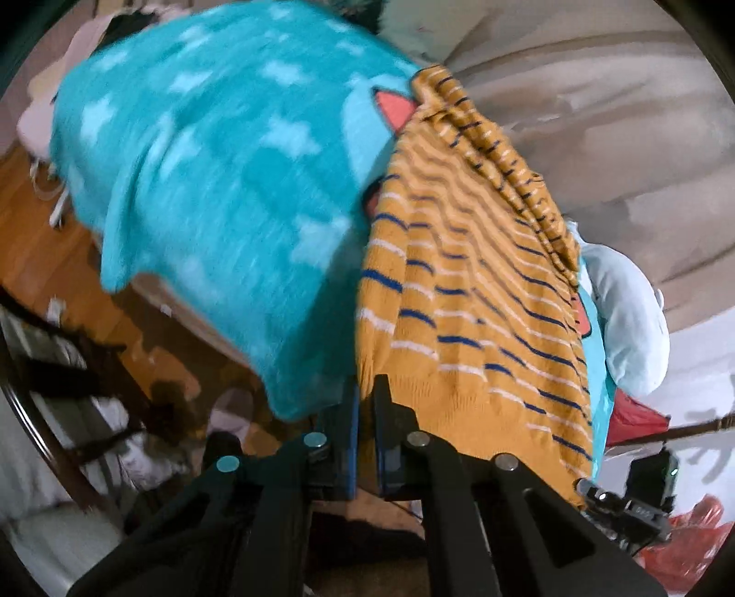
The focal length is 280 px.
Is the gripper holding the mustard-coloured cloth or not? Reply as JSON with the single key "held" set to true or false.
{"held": true}
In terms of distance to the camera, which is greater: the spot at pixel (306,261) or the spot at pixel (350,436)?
The more distant is the spot at pixel (306,261).
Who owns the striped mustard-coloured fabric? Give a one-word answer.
Unknown
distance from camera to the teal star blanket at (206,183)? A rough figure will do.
Around 0.16 metres.
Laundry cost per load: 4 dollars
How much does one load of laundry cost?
One load of laundry costs 4 dollars.
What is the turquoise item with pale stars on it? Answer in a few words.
A soft blanket
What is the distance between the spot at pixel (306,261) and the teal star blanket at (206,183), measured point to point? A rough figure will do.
~0.09 metres
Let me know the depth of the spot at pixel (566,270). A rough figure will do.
The camera is 0.39 metres from the spot at pixel (566,270).
